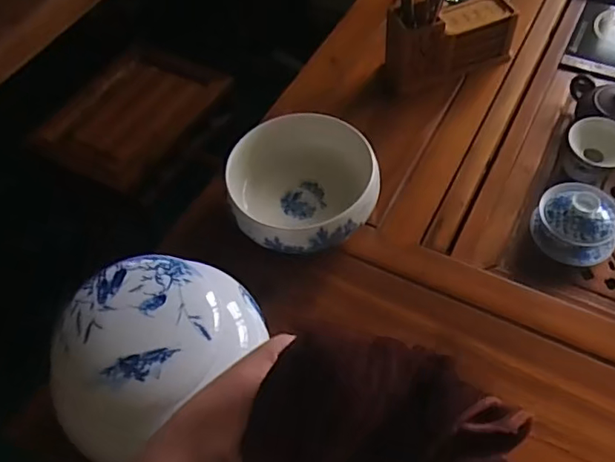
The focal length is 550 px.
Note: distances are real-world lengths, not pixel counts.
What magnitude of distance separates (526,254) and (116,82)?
1.155m

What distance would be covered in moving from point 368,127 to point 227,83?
2.319 feet

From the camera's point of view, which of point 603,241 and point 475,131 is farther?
point 475,131

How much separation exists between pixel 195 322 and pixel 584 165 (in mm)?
564

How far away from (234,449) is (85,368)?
0.165 metres

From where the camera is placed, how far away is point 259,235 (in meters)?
0.646

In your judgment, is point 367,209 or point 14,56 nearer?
point 367,209

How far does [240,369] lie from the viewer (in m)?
0.358

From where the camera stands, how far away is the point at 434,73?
82.4 cm

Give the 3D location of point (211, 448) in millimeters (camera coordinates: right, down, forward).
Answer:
(-59, 133, 340)

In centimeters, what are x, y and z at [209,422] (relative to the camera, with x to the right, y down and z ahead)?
(-6.0, 11.8, 34.3)

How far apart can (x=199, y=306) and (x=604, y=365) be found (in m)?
0.414

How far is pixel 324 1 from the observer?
89.37 inches

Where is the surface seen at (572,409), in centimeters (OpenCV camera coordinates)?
(26.4, 17.7, 54.0)

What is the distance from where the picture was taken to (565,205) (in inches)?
26.38

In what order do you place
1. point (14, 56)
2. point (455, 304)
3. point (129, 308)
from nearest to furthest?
point (129, 308) < point (455, 304) < point (14, 56)

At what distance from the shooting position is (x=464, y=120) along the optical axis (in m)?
0.791

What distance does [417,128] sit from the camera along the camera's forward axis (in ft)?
2.602

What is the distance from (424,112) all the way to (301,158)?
0.215 m

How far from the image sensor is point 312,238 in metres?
0.634

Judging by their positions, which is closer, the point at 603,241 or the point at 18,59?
the point at 603,241

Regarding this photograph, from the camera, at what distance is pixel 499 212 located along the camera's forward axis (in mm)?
741

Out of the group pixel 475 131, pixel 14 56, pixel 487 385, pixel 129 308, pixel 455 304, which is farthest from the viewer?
pixel 14 56
